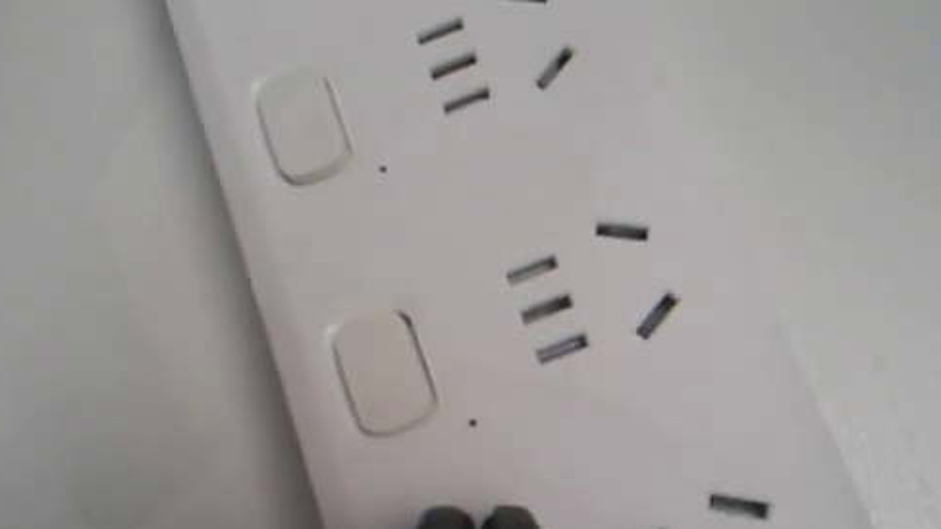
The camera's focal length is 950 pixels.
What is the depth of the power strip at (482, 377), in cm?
13.7
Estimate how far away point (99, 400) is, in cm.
17.3
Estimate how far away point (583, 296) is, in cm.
13.8
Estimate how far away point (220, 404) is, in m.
0.17
